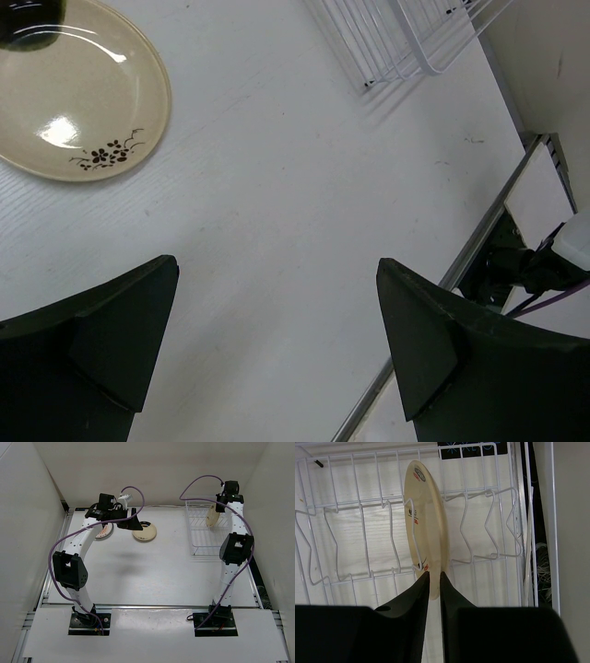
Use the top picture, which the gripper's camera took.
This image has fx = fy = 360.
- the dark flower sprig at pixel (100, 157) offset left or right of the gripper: left by 157 millimetres
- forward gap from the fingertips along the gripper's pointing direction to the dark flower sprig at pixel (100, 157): 157 millimetres
